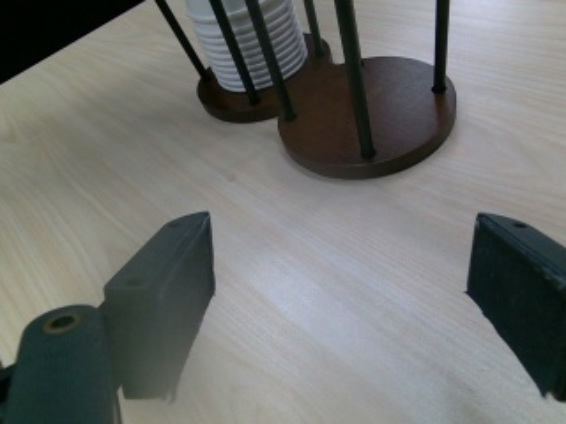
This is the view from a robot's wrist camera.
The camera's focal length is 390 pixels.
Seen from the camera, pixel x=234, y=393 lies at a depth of 154 mm.
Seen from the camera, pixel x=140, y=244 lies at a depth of 225 mm.
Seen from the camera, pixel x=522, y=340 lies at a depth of 76 mm.
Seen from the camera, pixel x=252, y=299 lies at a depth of 179 mm.
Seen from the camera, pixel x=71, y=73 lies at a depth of 437 mm.
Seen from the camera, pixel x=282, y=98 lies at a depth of 231 mm.
